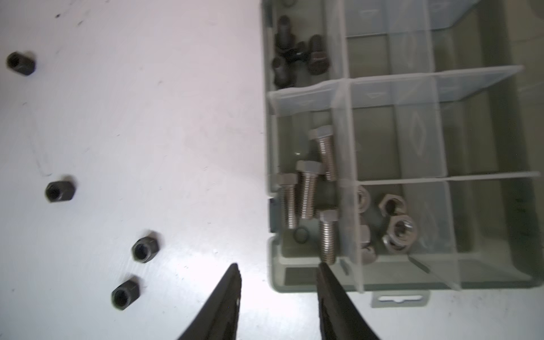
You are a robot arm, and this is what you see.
### Moving a pointer leftward across the image, is the silver nut seen at <391, 206> reached after the dark nut seen at <146, 247>?
No

### In a left-right flipped copy of this picture, which side would the silver nut seen at <391, 206> be on relative to the dark nut seen at <146, 247>, left or right?
Left

### Would a gripper entering from the left border of the photo reach the black nut seen at <125, 294> sooner than one entering from the right border?
Yes

